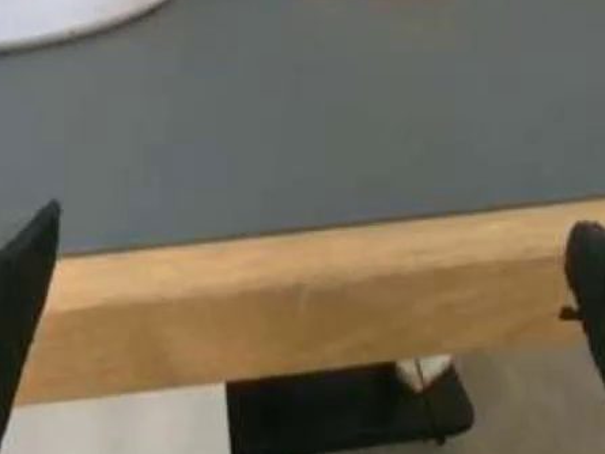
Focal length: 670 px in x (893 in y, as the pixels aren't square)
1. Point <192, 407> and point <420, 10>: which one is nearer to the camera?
point <420, 10>
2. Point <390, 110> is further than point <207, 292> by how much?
about 3.0 inches
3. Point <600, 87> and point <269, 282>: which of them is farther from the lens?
point <600, 87>
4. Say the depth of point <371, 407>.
about 48.5 inches
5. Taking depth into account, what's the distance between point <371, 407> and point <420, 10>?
about 37.0 inches
